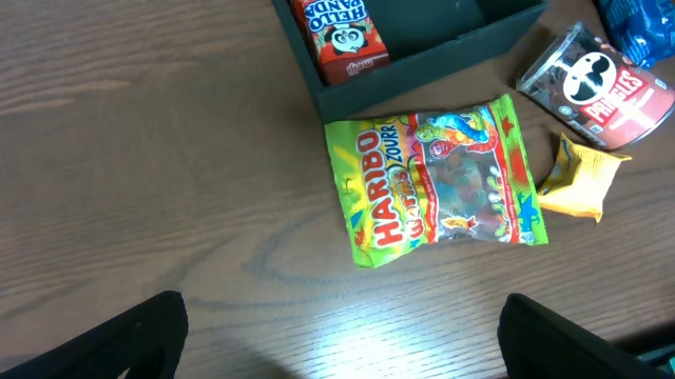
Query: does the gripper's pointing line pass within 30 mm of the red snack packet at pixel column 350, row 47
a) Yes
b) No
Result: b
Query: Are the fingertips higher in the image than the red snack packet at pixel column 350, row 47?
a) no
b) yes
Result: a
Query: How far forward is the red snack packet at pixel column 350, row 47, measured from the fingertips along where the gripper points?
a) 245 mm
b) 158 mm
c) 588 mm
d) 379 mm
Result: a
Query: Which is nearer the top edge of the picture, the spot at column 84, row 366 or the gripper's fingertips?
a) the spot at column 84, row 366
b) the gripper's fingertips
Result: b
